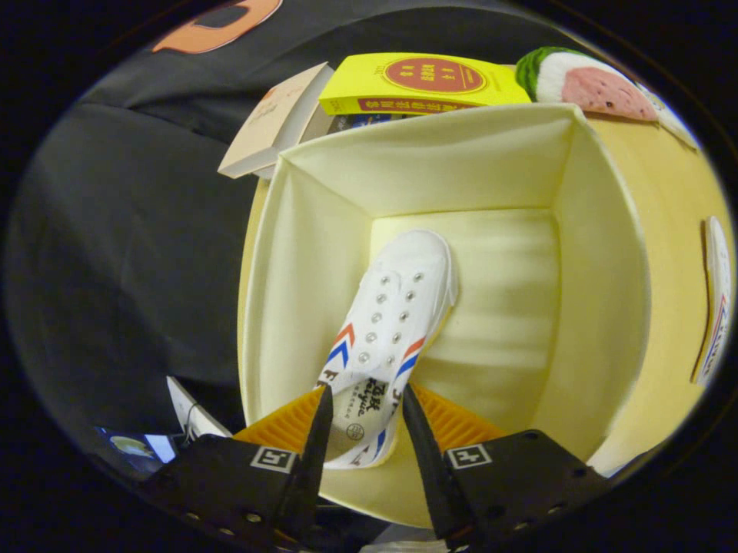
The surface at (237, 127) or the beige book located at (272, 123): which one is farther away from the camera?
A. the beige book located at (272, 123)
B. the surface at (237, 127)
B.
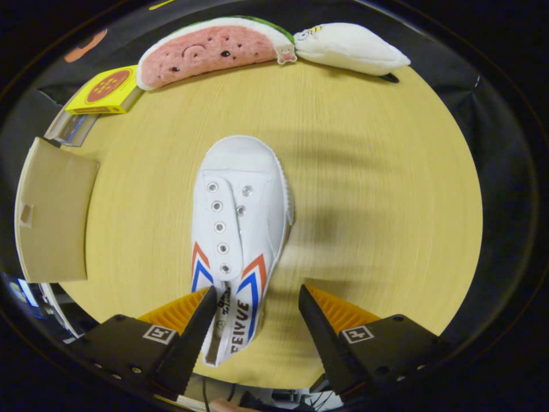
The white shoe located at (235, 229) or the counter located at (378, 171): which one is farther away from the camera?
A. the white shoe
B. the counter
B.
